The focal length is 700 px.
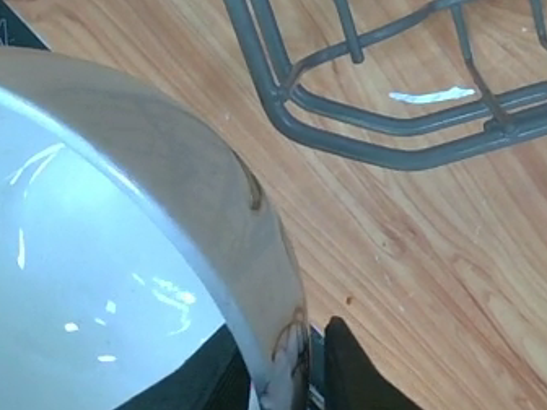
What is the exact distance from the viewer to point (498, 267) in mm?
309

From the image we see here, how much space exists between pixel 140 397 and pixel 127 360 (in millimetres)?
80

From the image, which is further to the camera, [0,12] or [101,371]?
[0,12]

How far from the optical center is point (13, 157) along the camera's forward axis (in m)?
0.155

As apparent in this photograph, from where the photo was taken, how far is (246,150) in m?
0.305

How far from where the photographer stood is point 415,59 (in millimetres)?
281

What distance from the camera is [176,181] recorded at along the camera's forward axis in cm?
10.6

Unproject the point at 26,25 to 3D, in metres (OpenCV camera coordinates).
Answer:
(-0.103, -0.075, 0.304)

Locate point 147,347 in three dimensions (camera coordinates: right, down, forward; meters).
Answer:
(-0.031, 0.035, 0.173)

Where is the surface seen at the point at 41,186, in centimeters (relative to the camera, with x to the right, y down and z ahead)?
(-5.2, -0.4, 16.3)

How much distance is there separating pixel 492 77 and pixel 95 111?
0.689 feet

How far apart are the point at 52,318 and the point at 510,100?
19.4 cm

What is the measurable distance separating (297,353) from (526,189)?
0.682 feet

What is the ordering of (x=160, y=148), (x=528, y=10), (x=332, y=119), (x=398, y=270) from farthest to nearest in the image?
(x=398, y=270)
(x=332, y=119)
(x=528, y=10)
(x=160, y=148)

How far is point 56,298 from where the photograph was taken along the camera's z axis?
17.3cm

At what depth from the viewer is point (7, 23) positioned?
0.305 meters

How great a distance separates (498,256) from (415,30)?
0.106m

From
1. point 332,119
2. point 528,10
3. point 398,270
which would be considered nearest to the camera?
point 528,10

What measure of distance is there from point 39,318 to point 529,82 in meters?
0.206

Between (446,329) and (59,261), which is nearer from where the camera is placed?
(59,261)

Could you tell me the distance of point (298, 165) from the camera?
30.4 cm

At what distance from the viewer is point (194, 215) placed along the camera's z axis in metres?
0.103

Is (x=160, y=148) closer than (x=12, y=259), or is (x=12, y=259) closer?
(x=160, y=148)
